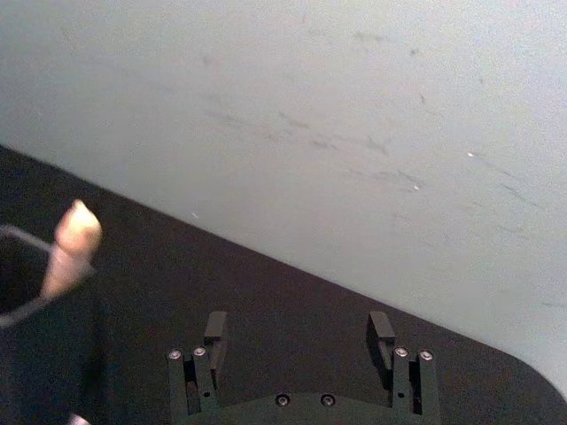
- How far is the spoon handle @ (73, 243) from where the picture was taken (centimeters)?
- approximately 16 centimeters
- What's the range from the camera to the surface at (189, 279) (centimeters)?
- approximately 39 centimeters
- What is the distance between the spoon handle @ (73, 243) and the surface at (251, 295), measured point to point (centimeters)?
- approximately 25 centimeters
- Estimate the distance between the camera and the surface at (225, 206). Give it in centimeters.
- approximately 48 centimeters
